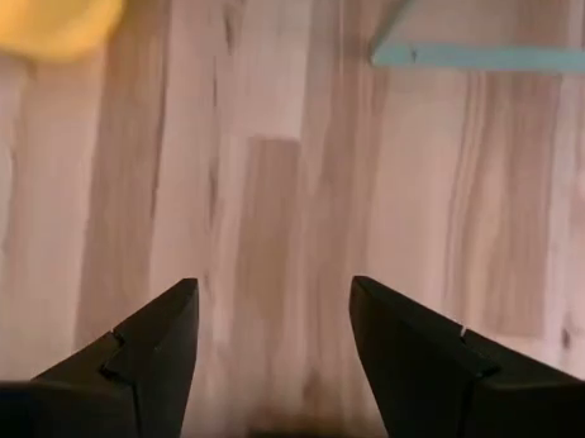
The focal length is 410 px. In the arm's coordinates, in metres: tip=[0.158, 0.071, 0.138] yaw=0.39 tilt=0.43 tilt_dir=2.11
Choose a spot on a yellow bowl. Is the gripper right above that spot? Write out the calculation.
Yellow bowl: pixel (43, 19)
Where the gripper would land: (272, 268)
Offset right in the image ≈ -0.150 m
Offset up in the image ≈ 0.162 m
Image right, in the arm's axes = (cos(yaw), sin(yaw)) = (cos(0.39), sin(0.39)) = (0.925, 0.380)
Image up, in the arm's axes = (-sin(yaw), cos(yaw)) = (-0.380, 0.925)
Move = offset right * image right + offset up * image up = -0.150 * (0.925, 0.380) + 0.162 * (-0.380, 0.925) = (-0.200, 0.093) m
Target = tip + move = (0.158, 0.071) + (-0.200, 0.093) = (-0.042, 0.164) m
Distance to move = sqrt((-0.200)^2 + 0.093^2) = 0.221 m
Lined up (within 0.02 m)? 0.221 >= 0.02, so no
